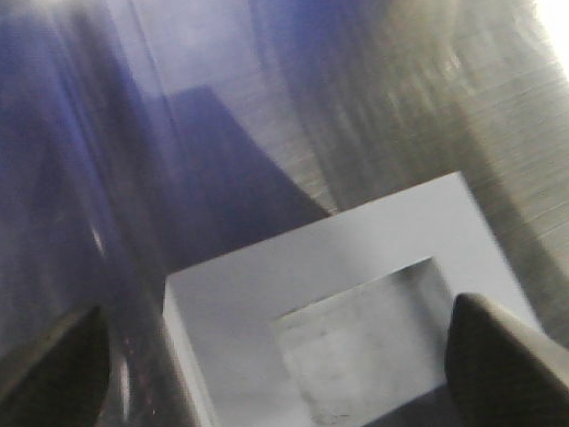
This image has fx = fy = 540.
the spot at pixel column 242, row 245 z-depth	23.2 centimeters
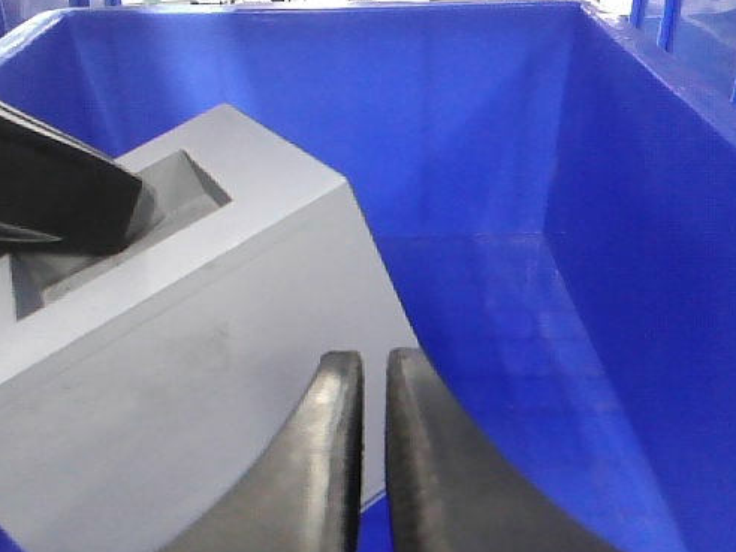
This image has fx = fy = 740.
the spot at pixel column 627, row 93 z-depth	37.3 centimeters
